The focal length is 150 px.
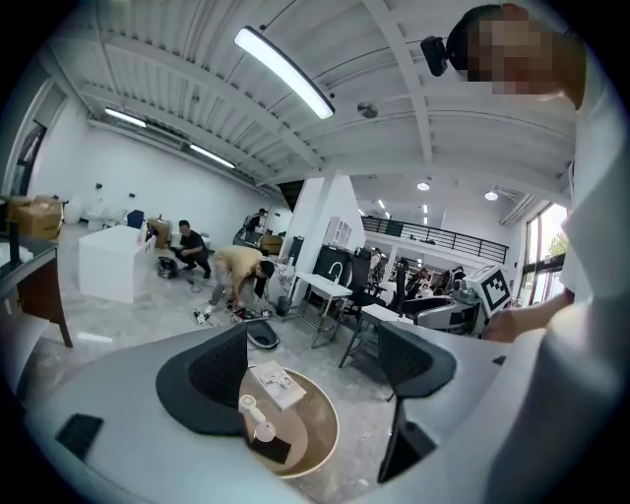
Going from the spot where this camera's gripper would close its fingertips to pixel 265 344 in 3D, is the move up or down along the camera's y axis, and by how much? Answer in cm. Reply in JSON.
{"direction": "down", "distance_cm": 96.9}

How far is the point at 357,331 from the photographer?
144.5 centimetres

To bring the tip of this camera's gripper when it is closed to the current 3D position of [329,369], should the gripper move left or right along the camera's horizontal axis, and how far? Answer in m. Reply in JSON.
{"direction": "right", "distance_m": 0.146}

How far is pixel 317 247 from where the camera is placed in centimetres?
257.3

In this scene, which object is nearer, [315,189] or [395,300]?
[395,300]

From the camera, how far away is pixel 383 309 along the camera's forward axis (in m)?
1.627

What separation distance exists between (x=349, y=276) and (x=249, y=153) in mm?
3647

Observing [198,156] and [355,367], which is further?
[198,156]

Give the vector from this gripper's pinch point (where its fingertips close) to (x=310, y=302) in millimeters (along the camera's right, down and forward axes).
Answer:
(-90, 833, 2380)

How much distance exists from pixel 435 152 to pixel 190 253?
13.397ft

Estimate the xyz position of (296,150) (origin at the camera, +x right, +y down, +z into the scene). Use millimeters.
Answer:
(-323, -1779, 2290)

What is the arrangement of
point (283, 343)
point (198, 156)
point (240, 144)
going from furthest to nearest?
point (198, 156), point (240, 144), point (283, 343)

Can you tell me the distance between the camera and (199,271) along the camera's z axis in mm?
2678

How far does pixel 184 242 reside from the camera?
2.084 metres

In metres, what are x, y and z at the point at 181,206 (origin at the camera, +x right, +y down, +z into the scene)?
(-3.977, -1.356, 3.435)

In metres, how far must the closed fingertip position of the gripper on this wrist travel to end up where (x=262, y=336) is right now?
1.807

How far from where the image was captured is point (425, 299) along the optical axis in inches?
10.06

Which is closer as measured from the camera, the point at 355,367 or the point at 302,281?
the point at 355,367

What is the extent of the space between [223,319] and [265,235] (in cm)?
217.8

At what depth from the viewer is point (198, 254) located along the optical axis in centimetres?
226.0

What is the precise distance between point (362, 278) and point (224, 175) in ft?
15.839

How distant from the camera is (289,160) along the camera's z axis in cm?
307.5

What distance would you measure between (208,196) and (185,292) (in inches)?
139.05

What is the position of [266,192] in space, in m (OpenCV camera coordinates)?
(-1.730, -2.096, 4.898)

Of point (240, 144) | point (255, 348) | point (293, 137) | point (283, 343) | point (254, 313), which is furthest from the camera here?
point (240, 144)

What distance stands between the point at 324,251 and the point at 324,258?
4.77 inches

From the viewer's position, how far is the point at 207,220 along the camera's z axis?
4.103m
